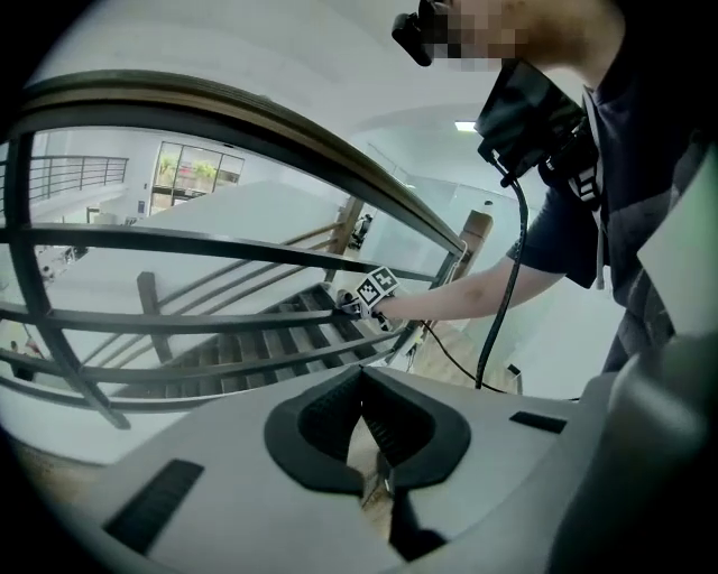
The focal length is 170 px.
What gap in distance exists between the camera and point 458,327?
250.6 centimetres

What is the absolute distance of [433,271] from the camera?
113.83 inches

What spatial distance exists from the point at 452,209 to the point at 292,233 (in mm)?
2673

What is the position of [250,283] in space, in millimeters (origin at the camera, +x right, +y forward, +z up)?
(-1176, 1627, 29)

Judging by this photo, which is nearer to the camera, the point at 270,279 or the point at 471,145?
the point at 270,279

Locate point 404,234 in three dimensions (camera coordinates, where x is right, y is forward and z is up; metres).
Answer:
(0.907, 3.374, 1.060)

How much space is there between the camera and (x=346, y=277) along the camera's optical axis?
255.4 cm

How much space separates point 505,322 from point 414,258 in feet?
6.284

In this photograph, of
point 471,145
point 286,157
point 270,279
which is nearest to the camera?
point 286,157

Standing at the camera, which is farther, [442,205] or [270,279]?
[442,205]

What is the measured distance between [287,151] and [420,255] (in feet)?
10.458

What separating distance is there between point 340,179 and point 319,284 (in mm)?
1838

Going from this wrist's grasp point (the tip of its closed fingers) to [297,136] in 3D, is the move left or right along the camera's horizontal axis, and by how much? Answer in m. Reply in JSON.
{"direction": "left", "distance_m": 0.096}

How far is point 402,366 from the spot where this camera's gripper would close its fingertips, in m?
1.132

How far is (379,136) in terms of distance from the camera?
241.3 cm

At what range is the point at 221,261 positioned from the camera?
1363mm

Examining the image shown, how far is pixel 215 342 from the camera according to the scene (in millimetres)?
1518

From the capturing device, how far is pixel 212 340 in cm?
151.1

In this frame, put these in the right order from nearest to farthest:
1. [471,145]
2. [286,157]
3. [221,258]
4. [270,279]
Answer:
1. [286,157]
2. [221,258]
3. [270,279]
4. [471,145]

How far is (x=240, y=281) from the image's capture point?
1549 mm

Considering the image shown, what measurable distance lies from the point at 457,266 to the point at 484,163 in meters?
2.852

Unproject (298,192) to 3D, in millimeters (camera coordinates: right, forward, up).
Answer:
(-617, 1513, 938)

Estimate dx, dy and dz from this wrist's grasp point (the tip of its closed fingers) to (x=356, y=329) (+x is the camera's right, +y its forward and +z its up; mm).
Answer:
(-49, 1413, -345)

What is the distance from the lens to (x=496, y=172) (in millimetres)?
2021

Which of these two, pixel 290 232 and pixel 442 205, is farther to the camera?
pixel 442 205

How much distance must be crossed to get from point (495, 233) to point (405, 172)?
2285 millimetres

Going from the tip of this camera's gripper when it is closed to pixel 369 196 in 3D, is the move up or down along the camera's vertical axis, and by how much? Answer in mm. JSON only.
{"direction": "up", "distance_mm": 239}
